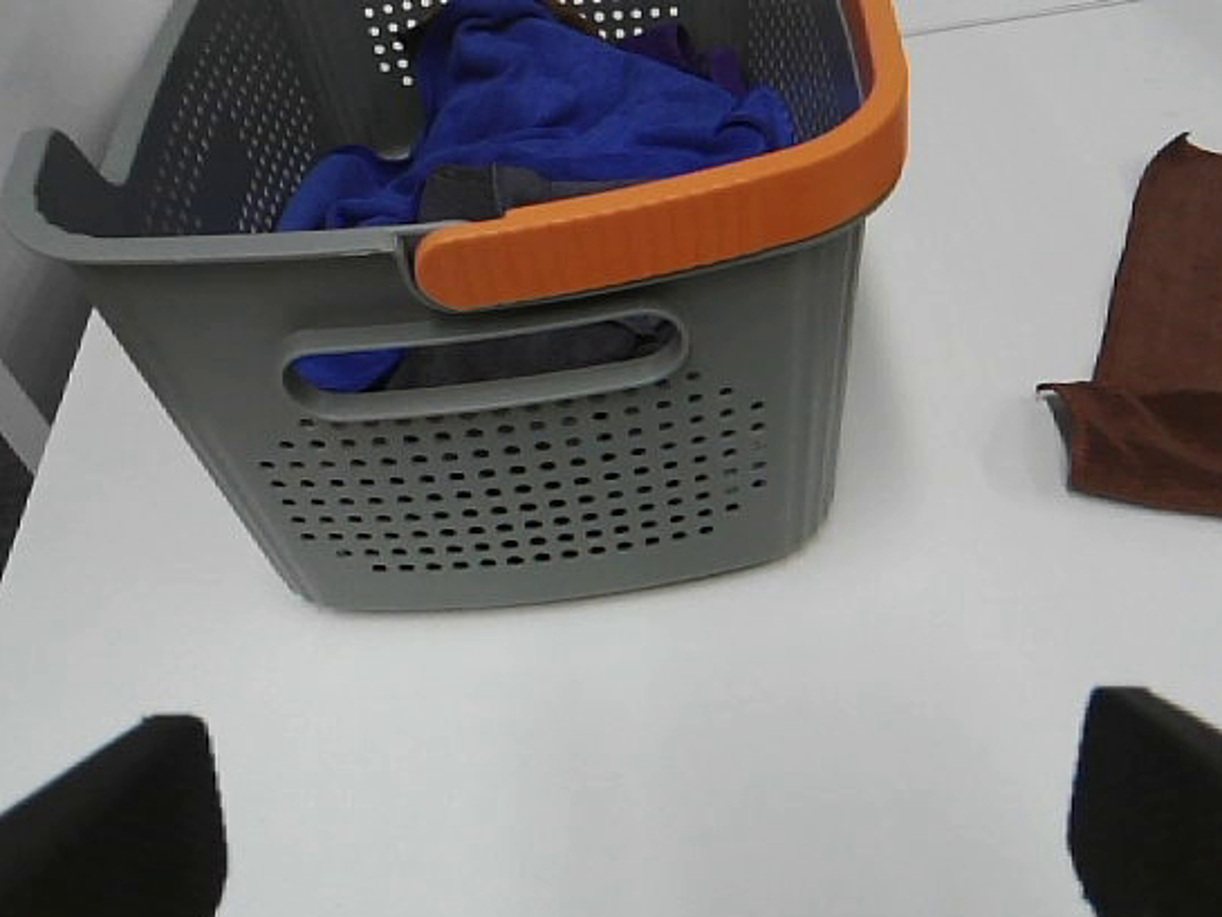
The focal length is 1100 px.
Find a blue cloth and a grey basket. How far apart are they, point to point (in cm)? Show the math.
Blue cloth: at (519, 88), depth ≈ 59.4 cm
Grey basket: at (673, 465), depth ≈ 37.9 cm
Difference across the image ≈ 21.9 cm
Depth difference = 59.4 − 37.9 = 21.5 cm
Distance = √(difference across the image² + depth difference²) = √(21.9² + 21.5²) = 30.7 cm
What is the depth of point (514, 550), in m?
0.41
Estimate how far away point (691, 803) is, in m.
0.38
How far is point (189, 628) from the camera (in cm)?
45.4
